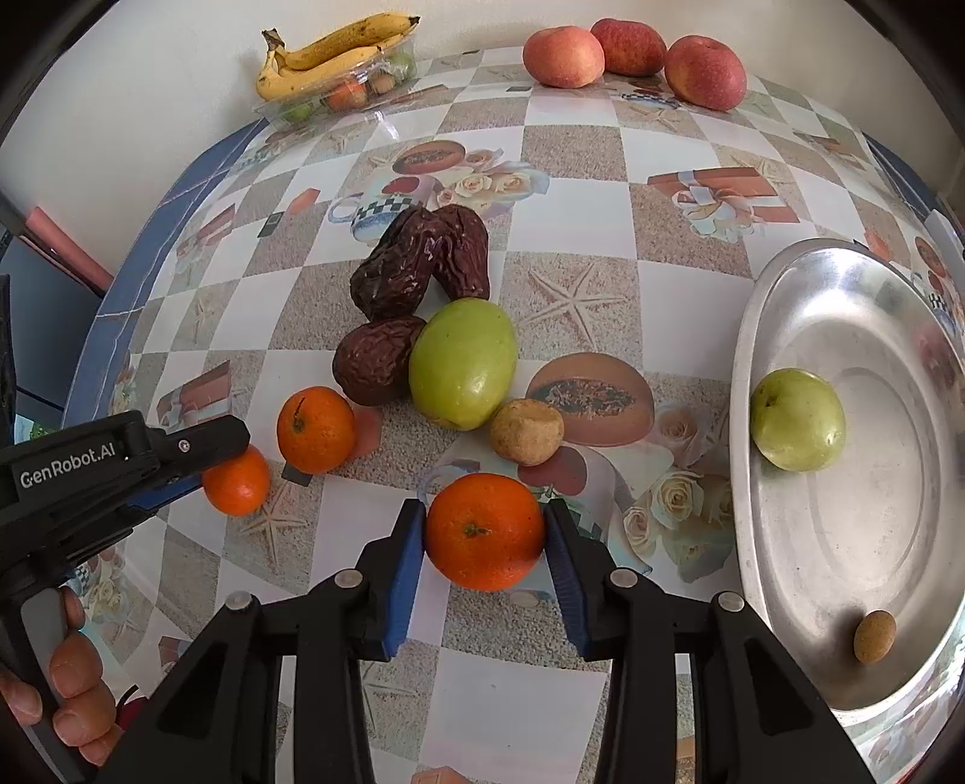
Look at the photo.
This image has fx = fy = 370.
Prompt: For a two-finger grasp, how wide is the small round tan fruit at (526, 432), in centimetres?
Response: 2.4 centimetres

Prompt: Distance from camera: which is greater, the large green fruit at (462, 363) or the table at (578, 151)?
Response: the table

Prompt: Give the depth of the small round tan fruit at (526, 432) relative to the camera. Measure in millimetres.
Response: 121 millimetres

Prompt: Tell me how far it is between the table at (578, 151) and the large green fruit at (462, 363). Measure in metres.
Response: 0.171 metres

